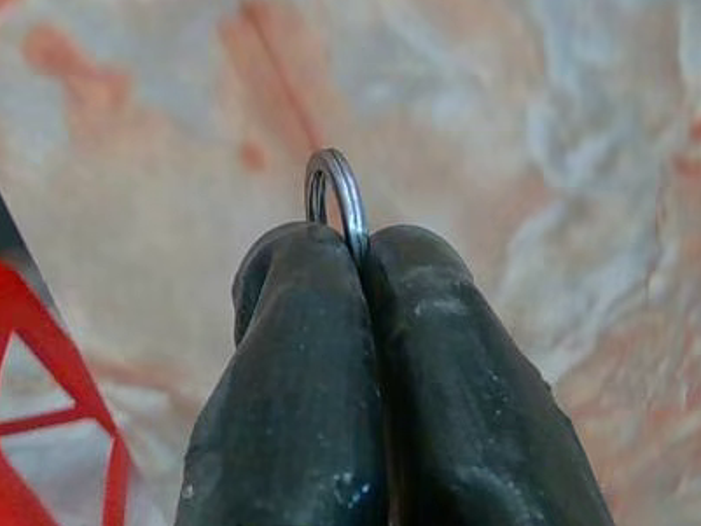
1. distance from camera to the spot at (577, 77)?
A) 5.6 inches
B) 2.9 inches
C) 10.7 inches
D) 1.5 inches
C
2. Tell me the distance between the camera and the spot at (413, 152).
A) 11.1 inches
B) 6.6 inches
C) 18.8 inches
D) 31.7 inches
A
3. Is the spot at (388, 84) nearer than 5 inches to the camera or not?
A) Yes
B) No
B
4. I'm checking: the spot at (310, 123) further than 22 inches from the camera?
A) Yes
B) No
B
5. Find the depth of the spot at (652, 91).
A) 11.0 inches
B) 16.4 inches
A
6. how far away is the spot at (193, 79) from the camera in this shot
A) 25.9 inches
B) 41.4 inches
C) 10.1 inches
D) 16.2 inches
C
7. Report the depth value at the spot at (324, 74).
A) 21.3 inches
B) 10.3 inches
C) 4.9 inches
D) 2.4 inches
B
